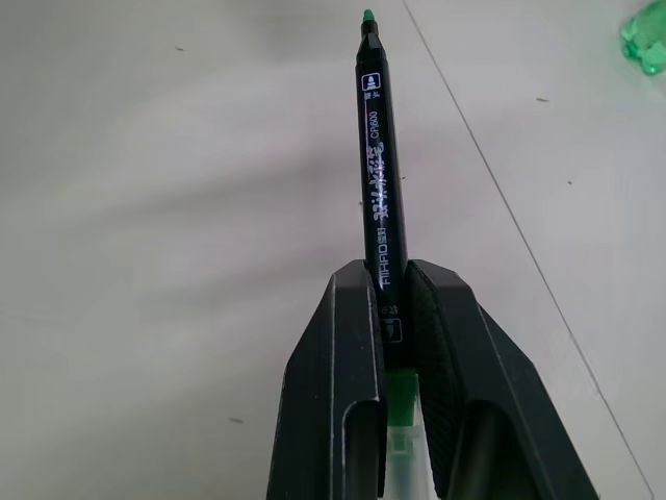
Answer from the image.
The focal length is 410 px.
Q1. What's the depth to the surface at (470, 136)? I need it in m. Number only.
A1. 0.252

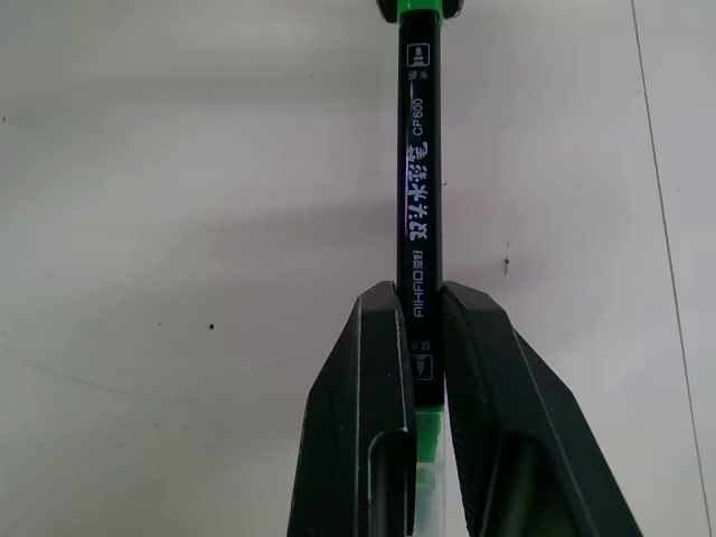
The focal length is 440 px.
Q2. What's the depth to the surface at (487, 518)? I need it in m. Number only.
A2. 0.065

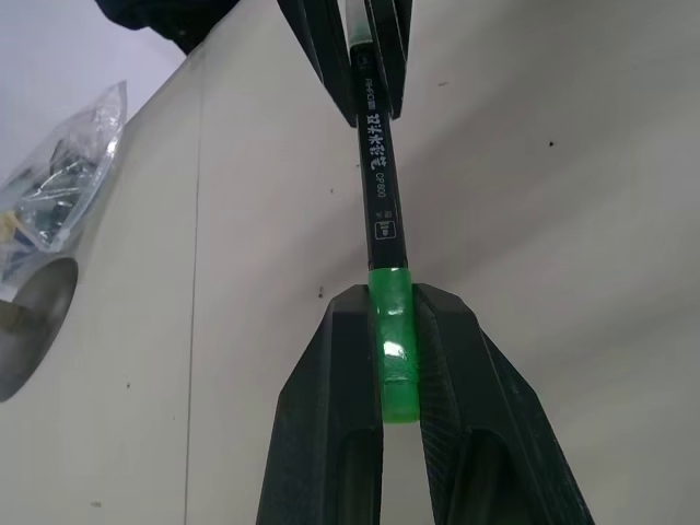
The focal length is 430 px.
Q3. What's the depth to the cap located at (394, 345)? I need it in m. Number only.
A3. 0.090

